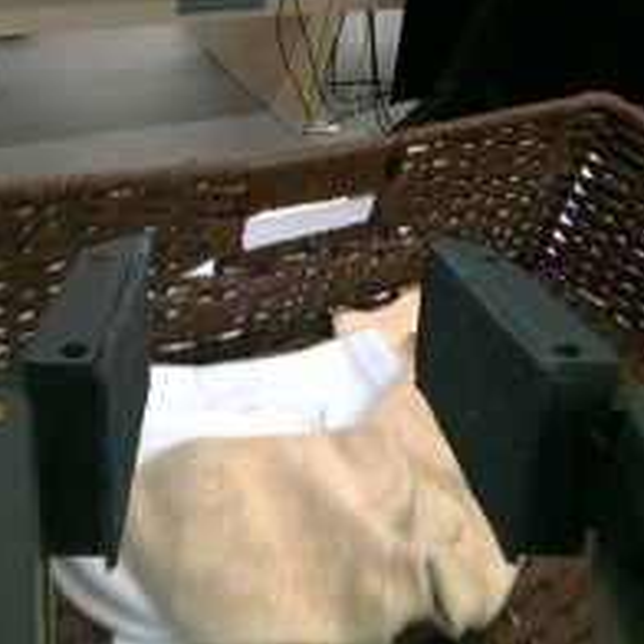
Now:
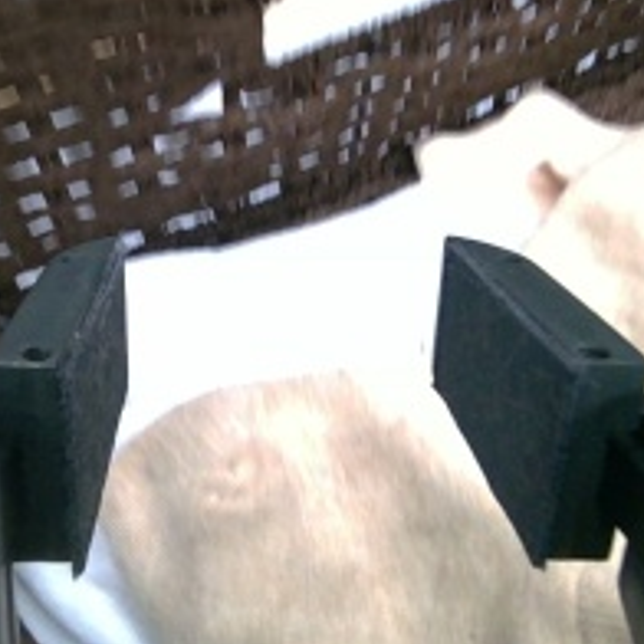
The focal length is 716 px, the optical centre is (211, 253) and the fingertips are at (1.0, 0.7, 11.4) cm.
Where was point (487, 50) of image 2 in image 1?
[382, 259]
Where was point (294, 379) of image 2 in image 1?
[243, 438]
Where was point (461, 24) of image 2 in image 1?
[366, 241]
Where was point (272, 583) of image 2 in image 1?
[224, 546]
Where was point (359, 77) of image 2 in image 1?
[300, 266]
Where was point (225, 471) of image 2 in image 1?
[201, 481]
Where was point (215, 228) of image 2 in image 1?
[195, 353]
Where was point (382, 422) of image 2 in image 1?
[294, 465]
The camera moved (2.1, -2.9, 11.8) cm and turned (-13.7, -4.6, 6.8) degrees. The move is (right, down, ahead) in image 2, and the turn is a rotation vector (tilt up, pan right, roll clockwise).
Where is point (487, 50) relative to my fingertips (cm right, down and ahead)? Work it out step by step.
In image 1: (382, 259)
Lens distortion: small
Without the rotation = (382, 259) rotated by (13.7, 4.6, -6.8) degrees = (440, 58)
Parallax in x = 440 - 487 = -47 px
Pixels from centre = 440 - 211 = 229 px
Depth = (focal length * move right - pixels from centre * move ahead) / parallax = (716 * 2.1 - 229 * 11.8) / (-47) = (1503.6 - 2702.2) / (-47) = -1198.6 / (-47) = 25.5 cm
Right of the camera = (x - centre x) * depth / focal length = (487 - 211) * 25.5 / 716 = 9.8 cm
Down from the camera = (y - centre y) * depth / focal length = (50 - 253) * 25.5 / 716 = -7.2 cm
Offset = (right, down, depth) - fingertips = (9.8, -7.2, 25.5) - (1.0, 0.7, 11.4) = (8.8, -7.9, 14.1) cm
Is that point where the fingertips would close? no
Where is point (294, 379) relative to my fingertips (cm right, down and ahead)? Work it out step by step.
In image 1: (243, 438)
Lens distortion: small
Without the rotation = (243, 438) rotated by (13.7, 4.6, -6.8) degrees = (310, 256)
Parallax in y = 256 - 379 = -123 px
Pixels from centre = 256 - 253 = 3 px
Depth = (focal length * move down - pixels from centre * move ahead) / parallax = (716 * (-2.9) - 3 * 11.8) / (-123) = (-2076.4 - 35.4) / (-123) = -2111.8 / (-123) = 17.2 cm
Right of the camera = (x - centre x) * depth / focal length = (294 - 211) * 17.2 / 716 = 2.0 cm
Down from the camera = (y - centre y) * depth / focal length = (379 - 253) * 17.2 / 716 = 3.0 cm
Offset = (right, down, depth) - fingertips = (2.0, 3.0, 17.2) - (1.0, 0.7, 11.4) = (1.0, 2.3, 5.8) cm
Is that point where the fingertips would close? no
